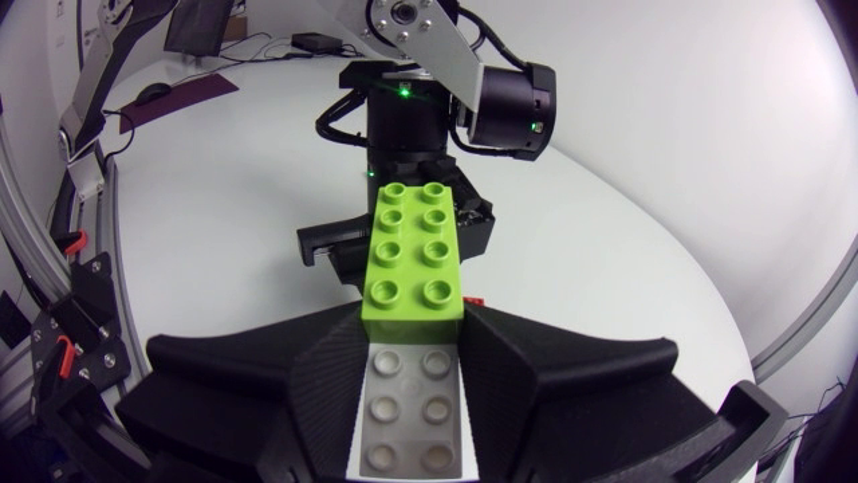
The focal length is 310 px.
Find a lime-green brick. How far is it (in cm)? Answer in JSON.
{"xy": [412, 310], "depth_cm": 9.5}
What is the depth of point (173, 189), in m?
0.35
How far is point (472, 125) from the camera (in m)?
0.18
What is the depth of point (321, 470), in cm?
4.8
